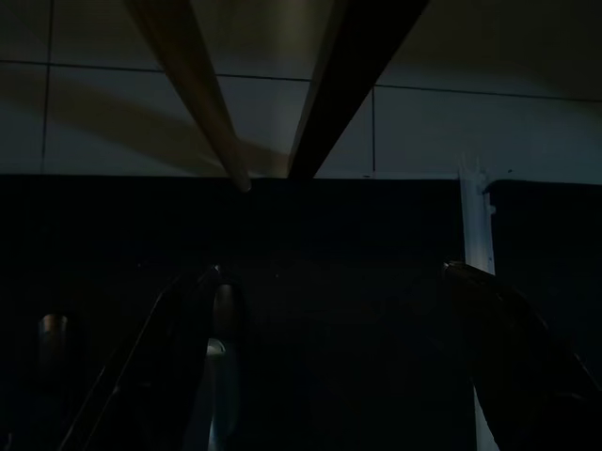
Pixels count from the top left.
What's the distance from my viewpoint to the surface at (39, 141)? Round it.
About 64cm from the camera.
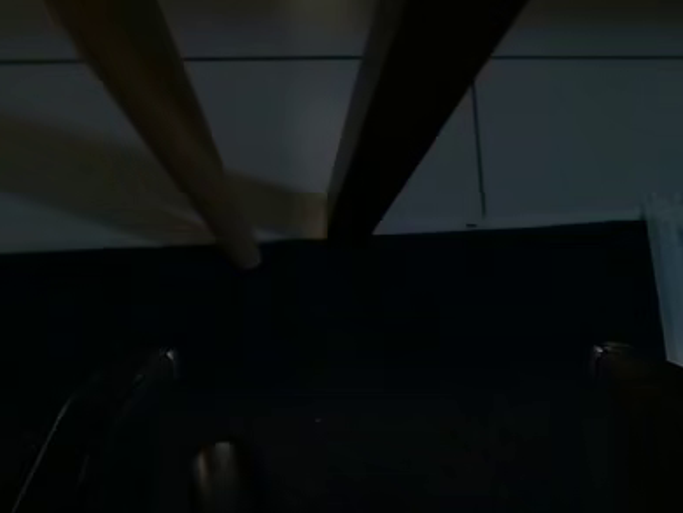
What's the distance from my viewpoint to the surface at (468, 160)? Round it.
About 72cm from the camera.
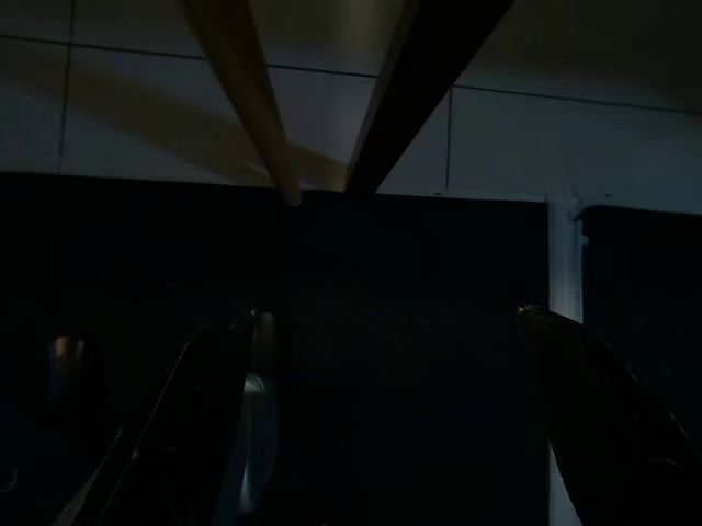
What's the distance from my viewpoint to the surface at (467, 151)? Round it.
About 71cm from the camera.
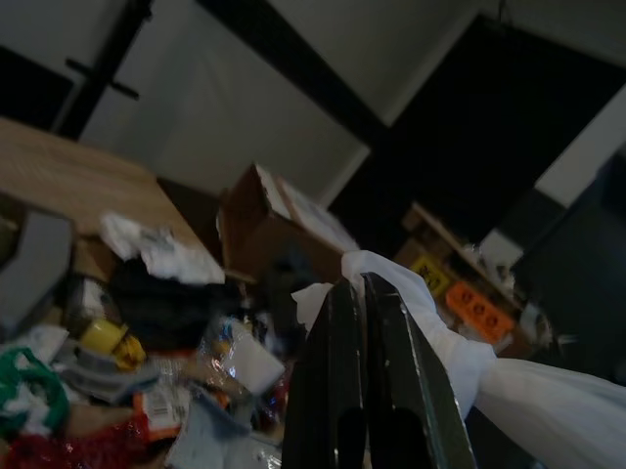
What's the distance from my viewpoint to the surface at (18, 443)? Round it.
About 17cm from the camera.
